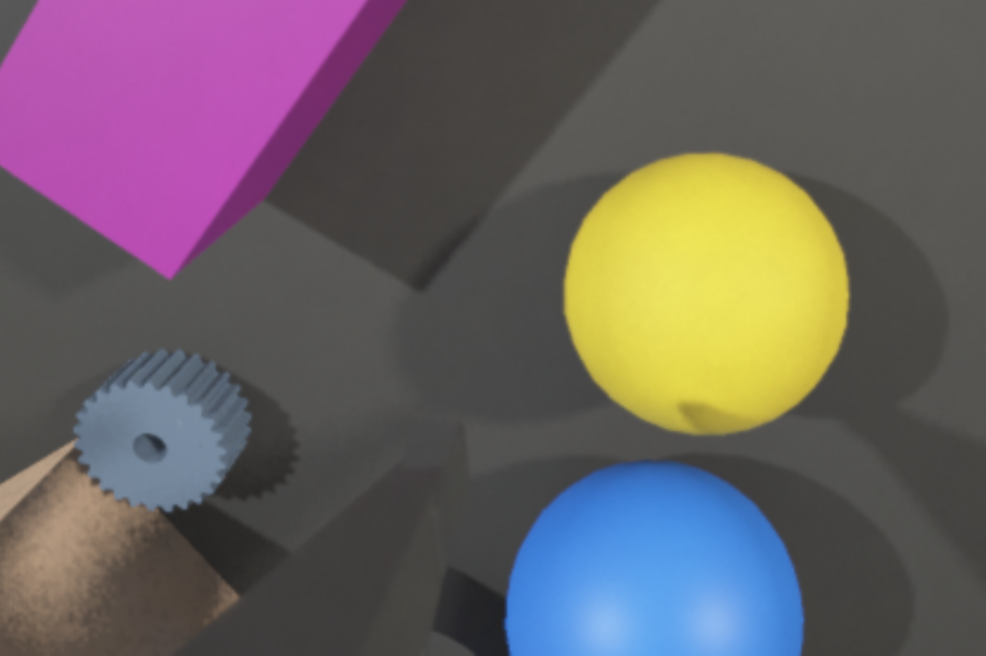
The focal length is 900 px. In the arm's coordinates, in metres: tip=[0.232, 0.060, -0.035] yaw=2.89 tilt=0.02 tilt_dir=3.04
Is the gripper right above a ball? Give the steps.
Ball: at (707, 294)
Spot straight below the gripper: (720, 312)
Offset right in the picture: about -0.003 m
Offset up in the picture: about 0.003 m
Picture right, in the arm's axes = (cos(yaw), sin(yaw)) = (cos(2.89), sin(2.89)) = (-0.969, 0.249)
Picture up, in the arm's axes = (-sin(yaw), cos(yaw)) = (-0.249, -0.969)
Move = offset right * picture right + offset up * picture up = -0.003 * (-0.969, 0.249) + 0.003 * (-0.249, -0.969) = (0.002, -0.004) m
Target = tip + move = (0.232, 0.060) + (0.002, -0.004) = (0.234, 0.056) m
Length of the move = sqrt(0.002^2 + (-0.004)^2) = 0.004 m
Lined up (within 0.02 m)? 0.004 < 0.02, so yes
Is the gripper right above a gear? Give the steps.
Gear: at (171, 410)
Spot straight below the gripper: (720, 312)
Offset right in the picture: about -0.123 m
Offset up in the picture: about -0.042 m
Picture right, in the arm's axes = (cos(yaw), sin(yaw)) = (cos(2.89), sin(2.89)) = (-0.969, 0.249)
Picture up, in the arm's axes = (-sin(yaw), cos(yaw)) = (-0.249, -0.969)
Move = offset right * picture right + offset up * picture up = -0.123 * (-0.969, 0.249) + (-0.042) * (-0.249, -0.969) = (0.130, 0.010) m
Target = tip + move = (0.232, 0.060) + (0.130, 0.010) = (0.362, 0.070) m
Length of the move = sqrt(0.130^2 + 0.010^2) = 0.130 m
Lined up (within 0.02 m)? 0.130 >= 0.02, so no
